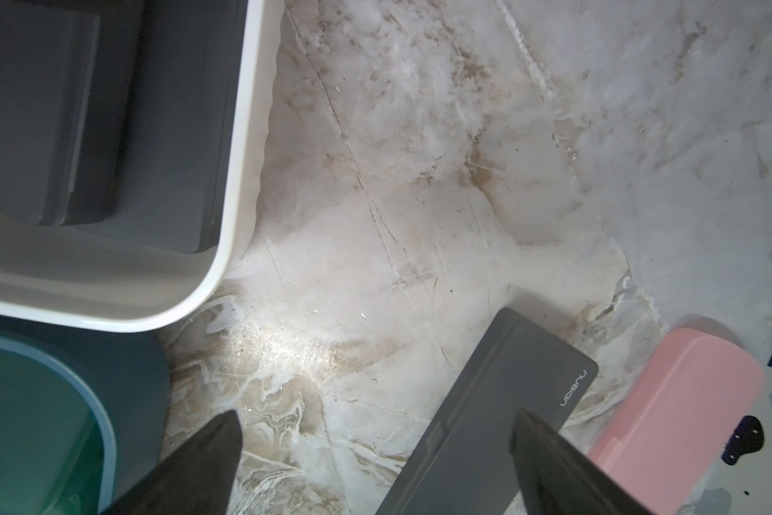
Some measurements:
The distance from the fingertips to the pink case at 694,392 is 0.263 meters.
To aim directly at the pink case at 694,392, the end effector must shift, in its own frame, down.
